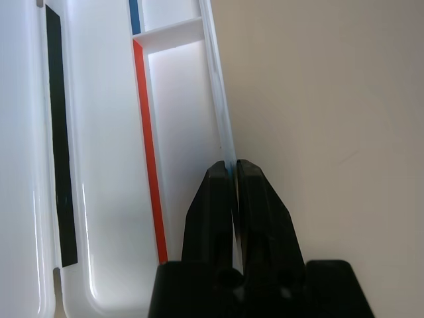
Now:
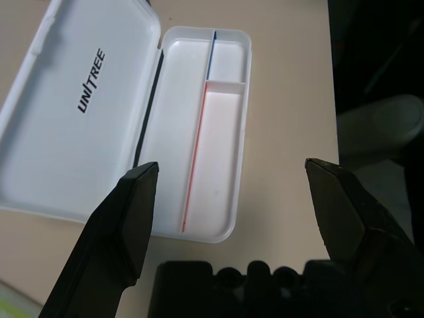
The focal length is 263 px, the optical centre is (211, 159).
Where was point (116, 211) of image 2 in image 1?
on the gripper
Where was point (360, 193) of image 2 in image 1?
on the gripper
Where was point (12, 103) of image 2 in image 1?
out of view
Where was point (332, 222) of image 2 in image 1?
on the gripper
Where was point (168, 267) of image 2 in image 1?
on the gripper
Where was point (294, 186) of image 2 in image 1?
[411, 191]
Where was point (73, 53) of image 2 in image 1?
out of view
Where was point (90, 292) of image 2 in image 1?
on the gripper
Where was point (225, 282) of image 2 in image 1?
on the gripper
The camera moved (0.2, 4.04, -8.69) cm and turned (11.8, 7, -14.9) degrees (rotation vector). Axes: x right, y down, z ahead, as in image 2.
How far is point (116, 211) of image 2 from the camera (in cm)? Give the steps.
In image 1: it moves with the camera, so can't triangulate
Depth ≈ 8.3 cm
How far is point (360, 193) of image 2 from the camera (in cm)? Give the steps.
In image 1: it moves with the camera, so can't triangulate
Depth ≈ 8.7 cm
